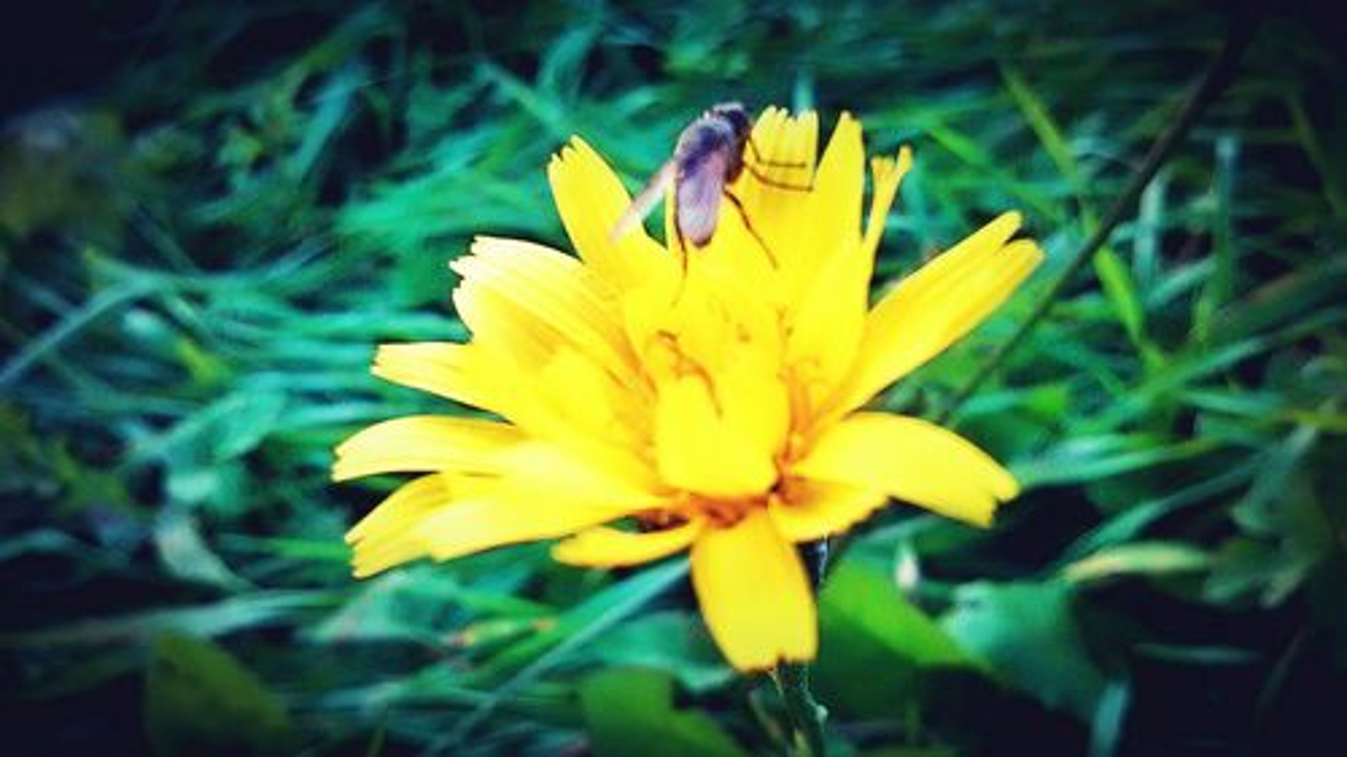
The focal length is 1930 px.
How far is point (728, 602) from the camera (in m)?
0.082
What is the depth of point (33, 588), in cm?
16.4
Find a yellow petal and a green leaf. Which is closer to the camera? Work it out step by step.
Yellow petal: at (507, 523), depth: about 8.4 cm
Green leaf: at (1030, 642), depth: about 12.1 cm
Depths: 8.4 < 12.1
Answer: yellow petal
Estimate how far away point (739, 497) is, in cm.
8.8
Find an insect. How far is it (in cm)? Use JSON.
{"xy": [701, 176], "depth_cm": 9.4}
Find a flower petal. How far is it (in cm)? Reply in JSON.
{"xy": [911, 464], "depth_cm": 8.4}
